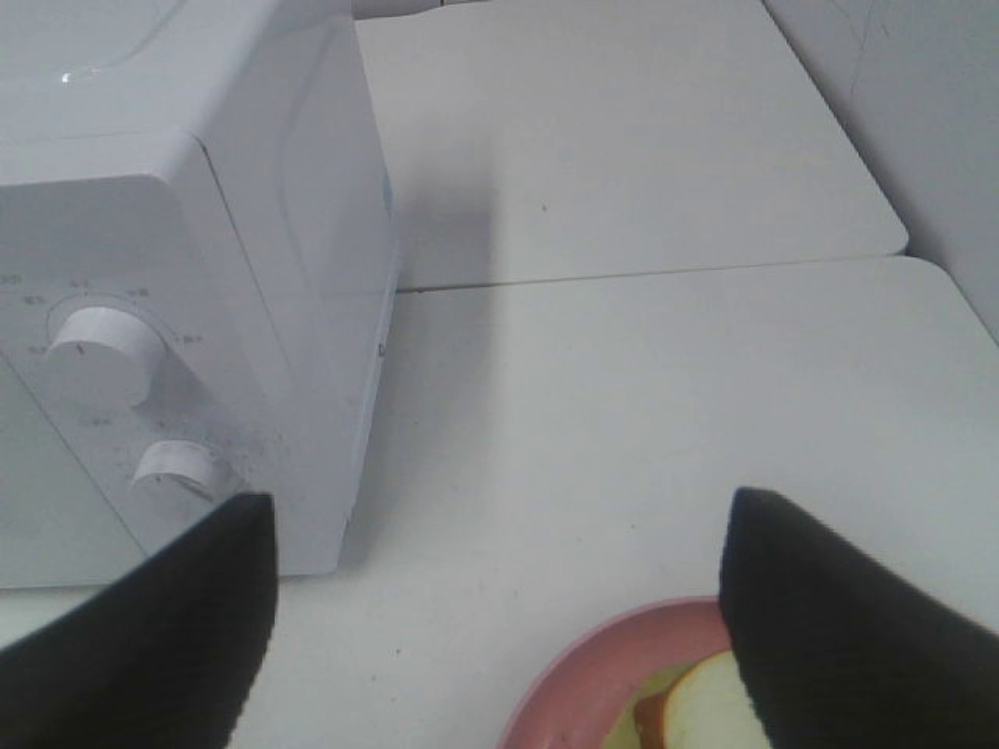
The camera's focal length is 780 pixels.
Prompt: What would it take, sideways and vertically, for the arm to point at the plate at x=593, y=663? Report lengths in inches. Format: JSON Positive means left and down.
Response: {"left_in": -1.9, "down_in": 7.5}

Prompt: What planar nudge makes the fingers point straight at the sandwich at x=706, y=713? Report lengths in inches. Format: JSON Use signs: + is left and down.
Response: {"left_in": -3.3, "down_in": 6.7}

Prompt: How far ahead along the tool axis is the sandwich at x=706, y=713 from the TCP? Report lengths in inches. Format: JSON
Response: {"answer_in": 5.1}

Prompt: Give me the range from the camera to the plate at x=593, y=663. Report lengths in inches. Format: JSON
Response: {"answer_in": 14.1}

